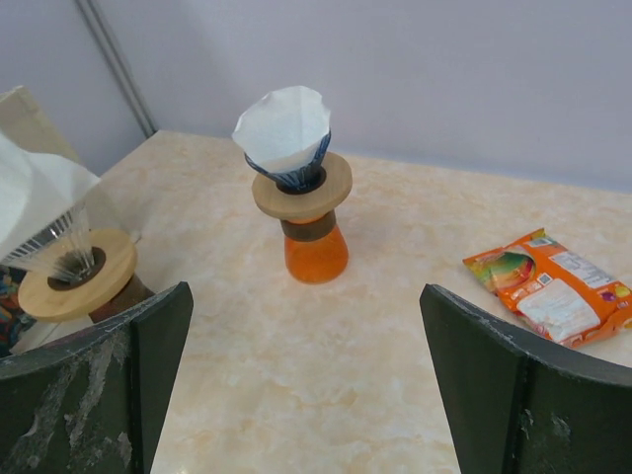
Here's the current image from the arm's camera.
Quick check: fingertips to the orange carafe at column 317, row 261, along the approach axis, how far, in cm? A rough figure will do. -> approximately 22cm
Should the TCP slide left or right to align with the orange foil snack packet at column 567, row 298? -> right
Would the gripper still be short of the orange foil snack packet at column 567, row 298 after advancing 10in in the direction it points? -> no
